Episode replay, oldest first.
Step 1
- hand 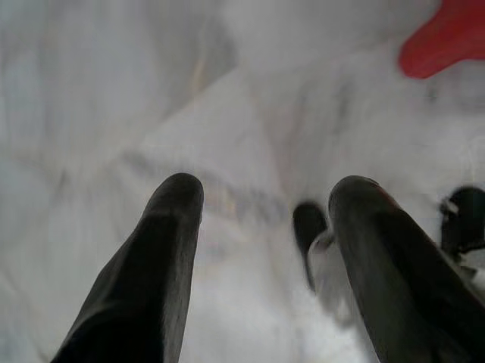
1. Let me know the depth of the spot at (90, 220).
0.705 m.
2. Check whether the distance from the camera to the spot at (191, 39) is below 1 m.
Yes.
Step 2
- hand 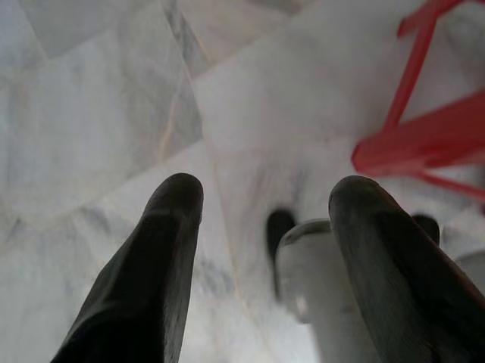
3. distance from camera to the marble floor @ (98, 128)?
Its depth is about 0.691 m.
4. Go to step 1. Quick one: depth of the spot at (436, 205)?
0.618 m, roughly.
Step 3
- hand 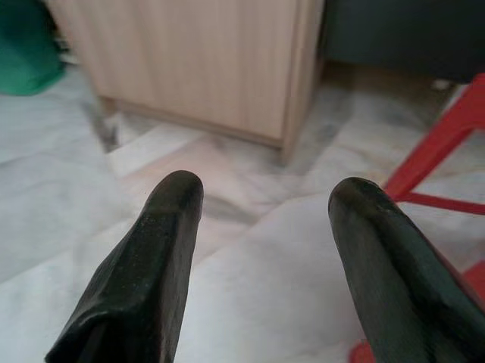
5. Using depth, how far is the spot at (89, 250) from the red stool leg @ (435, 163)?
approx 0.682 m
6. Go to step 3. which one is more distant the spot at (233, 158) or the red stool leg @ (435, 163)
Probably the spot at (233, 158).
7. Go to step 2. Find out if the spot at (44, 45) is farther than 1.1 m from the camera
No.
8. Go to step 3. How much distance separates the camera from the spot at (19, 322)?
It's about 0.579 m away.
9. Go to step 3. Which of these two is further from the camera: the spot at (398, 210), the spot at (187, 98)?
The spot at (187, 98) lies farther out.
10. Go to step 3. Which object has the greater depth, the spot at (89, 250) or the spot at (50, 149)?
Looks like the spot at (50, 149).
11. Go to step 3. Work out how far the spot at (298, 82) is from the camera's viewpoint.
Close to 0.619 m.
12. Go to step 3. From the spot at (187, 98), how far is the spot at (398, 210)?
About 0.728 m apart.
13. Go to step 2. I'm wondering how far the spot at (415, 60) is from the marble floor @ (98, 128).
Looks like 0.648 m.
